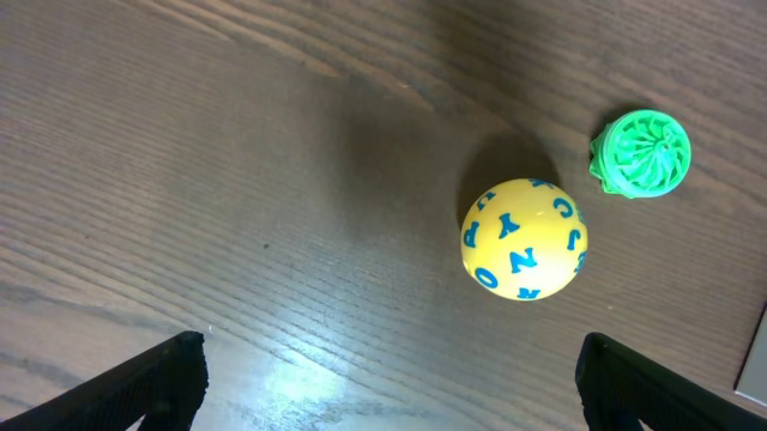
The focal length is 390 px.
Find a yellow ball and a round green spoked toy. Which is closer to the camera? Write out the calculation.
Yellow ball: pixel (523, 232), depth ≈ 18.7 cm
Round green spoked toy: pixel (640, 149), depth ≈ 22.8 cm
Depths: 18.7 < 22.8
Answer: yellow ball
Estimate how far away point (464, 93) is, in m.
0.25
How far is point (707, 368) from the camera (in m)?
0.25
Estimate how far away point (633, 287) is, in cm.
25.0
